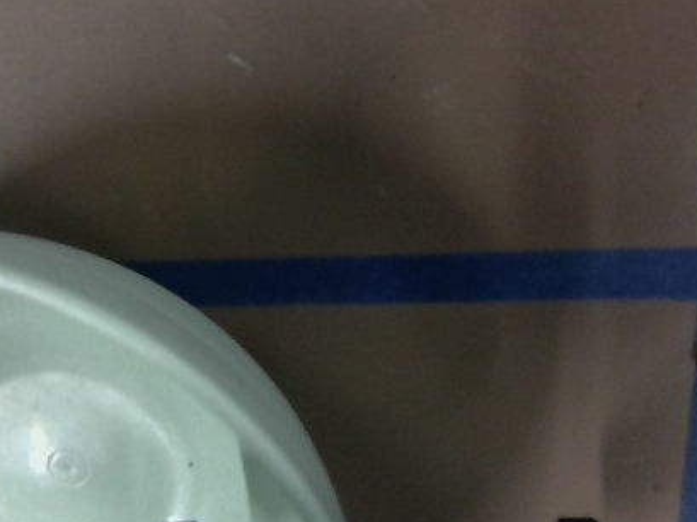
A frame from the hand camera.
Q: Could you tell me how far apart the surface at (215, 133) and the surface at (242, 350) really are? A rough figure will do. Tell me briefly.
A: approx 4 cm
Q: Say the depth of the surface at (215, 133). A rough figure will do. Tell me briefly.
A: Close to 15 cm.
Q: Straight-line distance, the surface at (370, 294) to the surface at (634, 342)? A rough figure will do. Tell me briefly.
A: Roughly 5 cm in a straight line.
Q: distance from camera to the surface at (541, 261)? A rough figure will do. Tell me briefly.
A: 15 cm.
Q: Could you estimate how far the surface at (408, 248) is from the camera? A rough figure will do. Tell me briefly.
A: Looks like 15 cm.
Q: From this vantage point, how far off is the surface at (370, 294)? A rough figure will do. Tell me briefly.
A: 15 cm.
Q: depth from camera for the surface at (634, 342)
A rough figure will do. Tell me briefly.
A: Maybe 15 cm.
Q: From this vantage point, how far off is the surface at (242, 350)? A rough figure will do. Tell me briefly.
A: About 15 cm from the camera.
